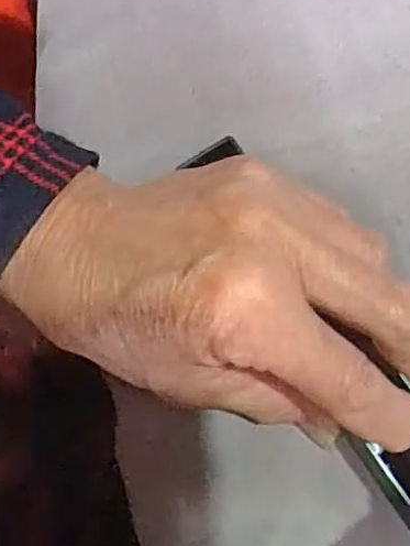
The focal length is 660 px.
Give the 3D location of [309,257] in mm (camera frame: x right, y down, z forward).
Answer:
(29, -5, 186)

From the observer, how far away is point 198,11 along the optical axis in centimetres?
28.1

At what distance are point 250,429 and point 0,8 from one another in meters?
0.240

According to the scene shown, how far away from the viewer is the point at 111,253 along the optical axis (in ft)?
0.636

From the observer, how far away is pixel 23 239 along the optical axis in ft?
0.669

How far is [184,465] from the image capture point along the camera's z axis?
234 millimetres

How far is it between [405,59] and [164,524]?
0.665 ft

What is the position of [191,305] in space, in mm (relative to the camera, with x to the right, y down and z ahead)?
(-4, 8, 180)

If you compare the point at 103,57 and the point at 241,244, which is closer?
the point at 241,244

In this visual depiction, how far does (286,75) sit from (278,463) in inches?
6.04

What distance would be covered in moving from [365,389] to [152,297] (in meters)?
0.064

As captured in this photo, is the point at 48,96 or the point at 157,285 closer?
the point at 157,285

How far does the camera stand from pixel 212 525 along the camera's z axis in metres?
0.231

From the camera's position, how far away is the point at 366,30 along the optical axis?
27.6 centimetres

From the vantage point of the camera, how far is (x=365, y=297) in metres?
0.187

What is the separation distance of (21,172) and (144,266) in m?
0.054

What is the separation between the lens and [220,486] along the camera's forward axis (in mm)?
232

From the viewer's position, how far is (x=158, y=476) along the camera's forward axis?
0.774ft

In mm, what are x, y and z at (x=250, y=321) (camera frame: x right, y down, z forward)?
(12, 13, 177)

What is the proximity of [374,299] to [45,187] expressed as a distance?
10.6 cm

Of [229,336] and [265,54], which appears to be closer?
[229,336]

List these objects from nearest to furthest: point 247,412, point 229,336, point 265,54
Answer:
point 229,336
point 247,412
point 265,54

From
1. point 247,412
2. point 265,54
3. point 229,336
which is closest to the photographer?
point 229,336
